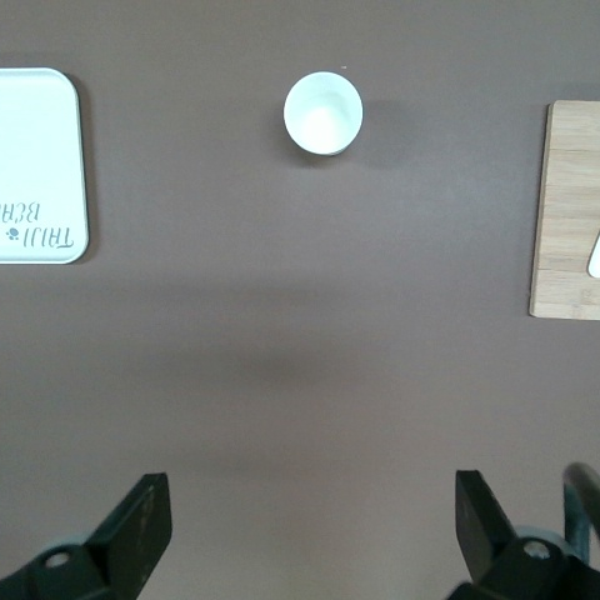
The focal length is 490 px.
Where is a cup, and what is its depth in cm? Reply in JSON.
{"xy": [323, 111], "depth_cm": 54.0}
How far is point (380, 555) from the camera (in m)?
0.618
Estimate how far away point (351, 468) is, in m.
0.603
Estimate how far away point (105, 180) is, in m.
0.566
